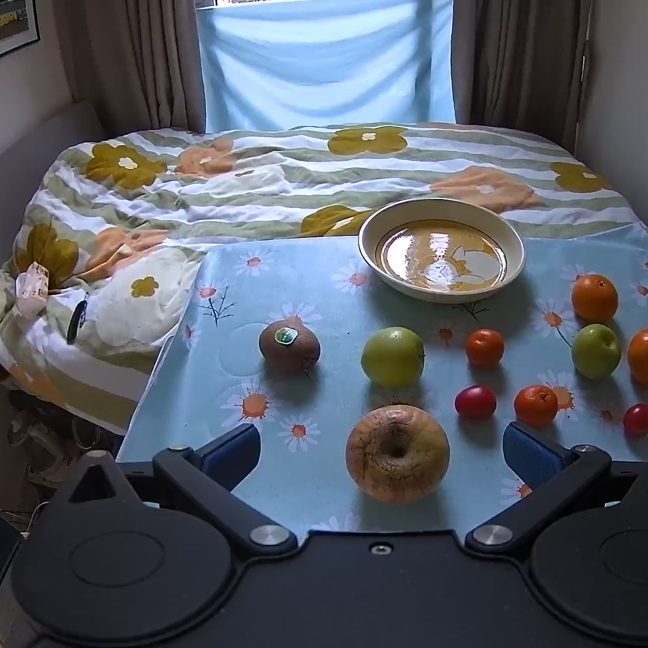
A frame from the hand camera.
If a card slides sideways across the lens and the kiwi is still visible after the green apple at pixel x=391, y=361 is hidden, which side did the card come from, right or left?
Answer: Right.
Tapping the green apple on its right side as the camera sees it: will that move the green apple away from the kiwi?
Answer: No.
